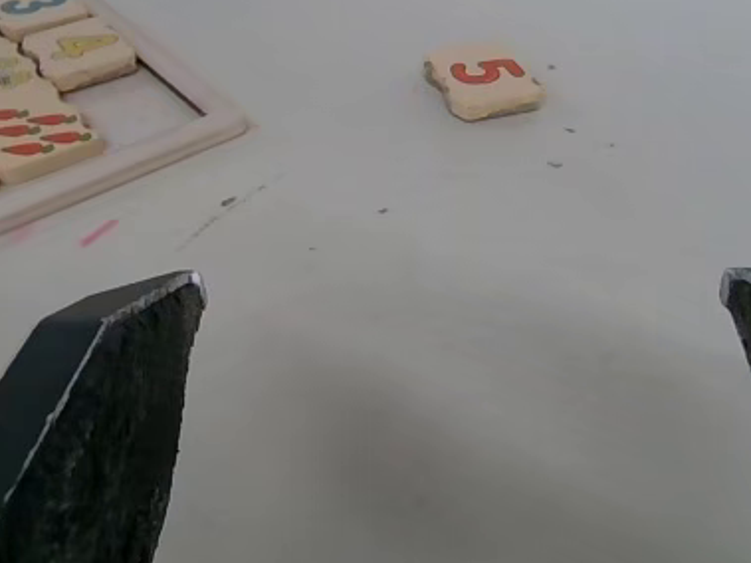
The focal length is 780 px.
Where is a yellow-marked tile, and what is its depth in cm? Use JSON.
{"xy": [78, 54], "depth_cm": 24.0}
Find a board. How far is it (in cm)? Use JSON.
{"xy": [125, 127], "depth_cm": 21.7}
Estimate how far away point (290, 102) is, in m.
0.228
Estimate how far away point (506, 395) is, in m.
0.146
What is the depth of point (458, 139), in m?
0.212
